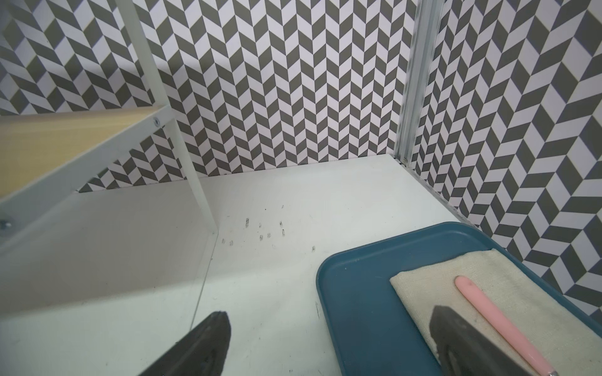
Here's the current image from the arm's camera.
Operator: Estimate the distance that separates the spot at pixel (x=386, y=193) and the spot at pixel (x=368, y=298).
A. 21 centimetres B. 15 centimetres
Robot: A. 21 centimetres
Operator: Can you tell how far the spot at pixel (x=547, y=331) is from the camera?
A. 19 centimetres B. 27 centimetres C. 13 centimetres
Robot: A. 19 centimetres
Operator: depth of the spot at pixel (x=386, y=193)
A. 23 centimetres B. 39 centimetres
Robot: B. 39 centimetres
